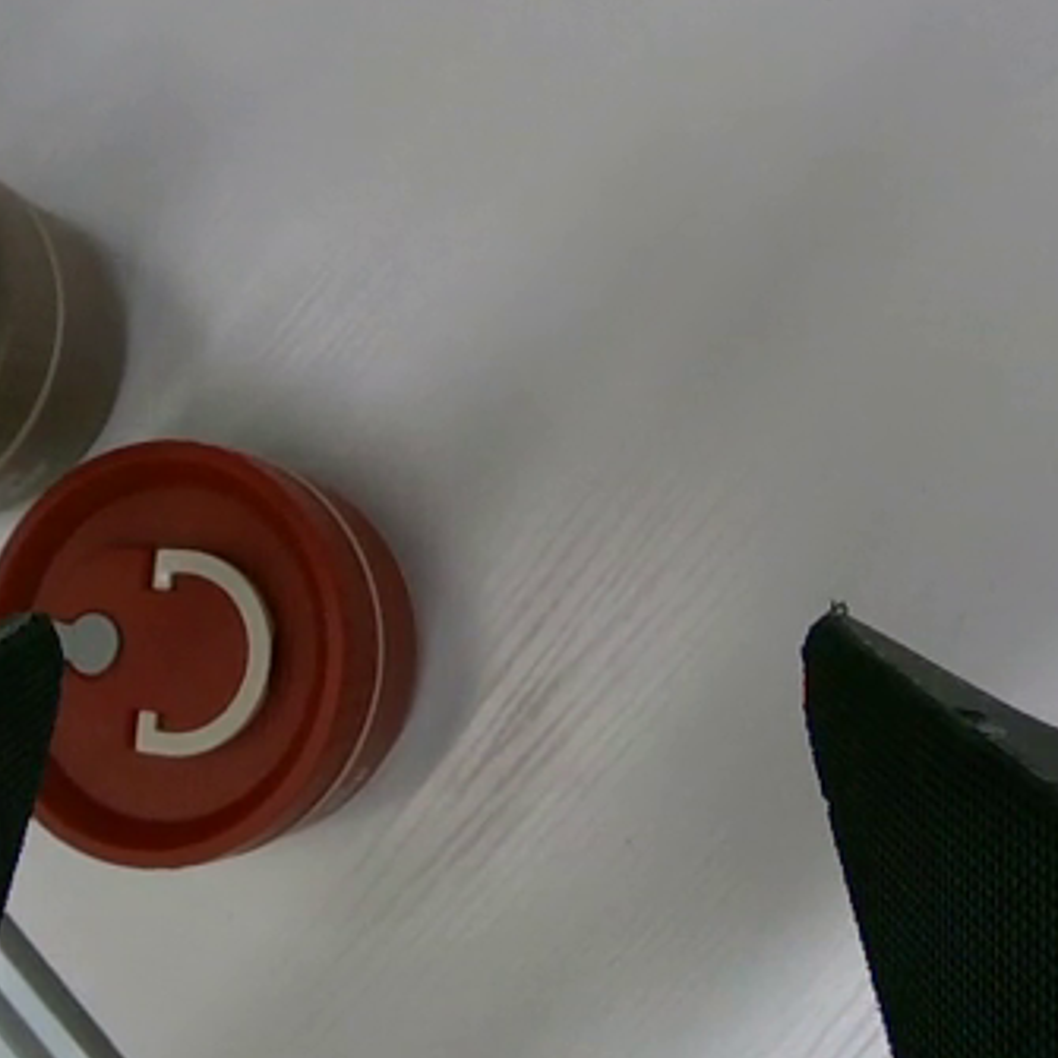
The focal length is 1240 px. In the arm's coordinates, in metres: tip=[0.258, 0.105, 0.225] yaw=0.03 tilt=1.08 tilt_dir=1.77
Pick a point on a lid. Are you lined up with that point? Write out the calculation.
Lid: pixel (206, 589)
Going straight down, the gripper lands at: (656, 673)
Gap right in the picture: about -0.112 m
Gap up in the picture: about 0.021 m
Picture right, in the arm's axes = (cos(yaw), sin(yaw)) = (cos(0.03), sin(0.03)) = (1.000, 0.030)
Picture up, in the arm's axes = (-sin(yaw), cos(yaw)) = (-0.030, 1.000)
Move = gap right * picture right + gap up * picture up = -0.112 * (1.000, 0.030) + 0.021 * (-0.030, 1.000) = (-0.113, 0.018) m
Goal = tip + move = (0.258, 0.105) + (-0.113, 0.018) = (0.145, 0.123) m
Distance to move = sqrt((-0.113)^2 + 0.018^2) = 0.114 m
Lined up (within 0.02 m)? 0.114 >= 0.02, so no
